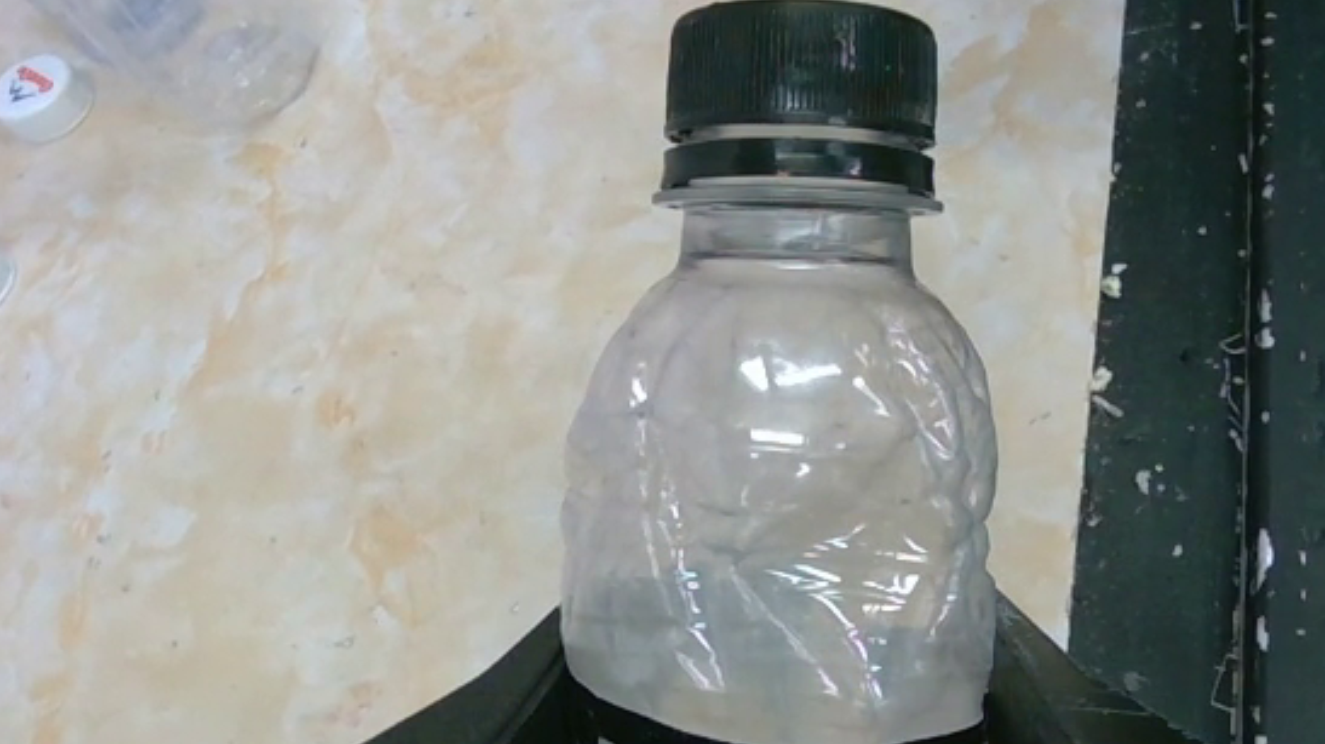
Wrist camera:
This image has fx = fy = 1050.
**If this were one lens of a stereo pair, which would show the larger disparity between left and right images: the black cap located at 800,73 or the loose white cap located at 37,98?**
The black cap

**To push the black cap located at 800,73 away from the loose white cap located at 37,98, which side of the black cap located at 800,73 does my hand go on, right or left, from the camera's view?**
Left

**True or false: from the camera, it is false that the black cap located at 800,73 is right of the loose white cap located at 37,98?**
False

